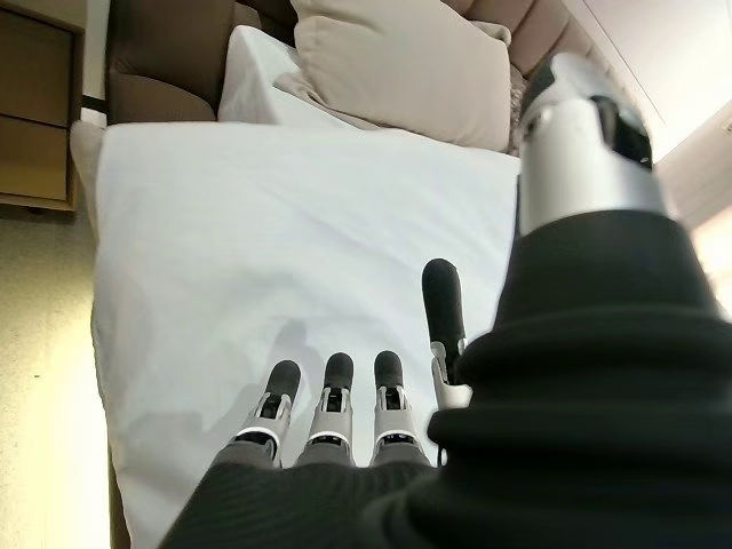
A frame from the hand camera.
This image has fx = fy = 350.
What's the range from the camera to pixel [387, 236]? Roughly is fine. Approximately 32 cm.
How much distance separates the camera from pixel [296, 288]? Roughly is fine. Approximately 27 cm.
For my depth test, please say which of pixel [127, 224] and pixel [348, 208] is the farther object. Pixel [348, 208].
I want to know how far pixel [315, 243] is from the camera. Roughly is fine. Approximately 29 cm.
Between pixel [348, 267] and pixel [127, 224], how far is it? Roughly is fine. Approximately 17 cm.
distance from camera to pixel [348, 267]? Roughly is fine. Approximately 29 cm.
